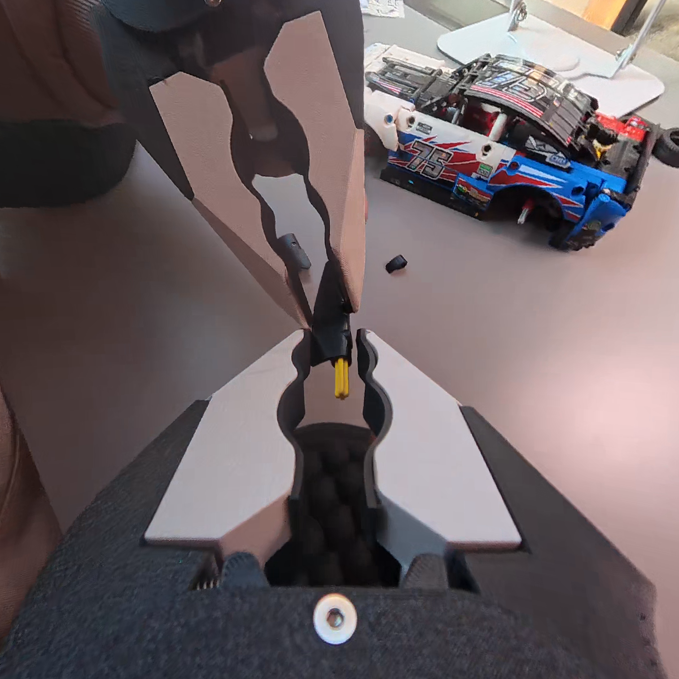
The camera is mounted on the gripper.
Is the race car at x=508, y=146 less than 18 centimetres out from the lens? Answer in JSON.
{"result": false}
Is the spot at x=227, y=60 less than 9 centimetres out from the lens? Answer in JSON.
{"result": false}
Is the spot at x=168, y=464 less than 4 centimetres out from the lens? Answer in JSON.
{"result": false}
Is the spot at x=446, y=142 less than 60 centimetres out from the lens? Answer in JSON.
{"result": true}
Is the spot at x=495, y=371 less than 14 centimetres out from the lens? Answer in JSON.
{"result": false}
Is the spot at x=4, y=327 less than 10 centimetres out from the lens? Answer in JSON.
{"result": false}
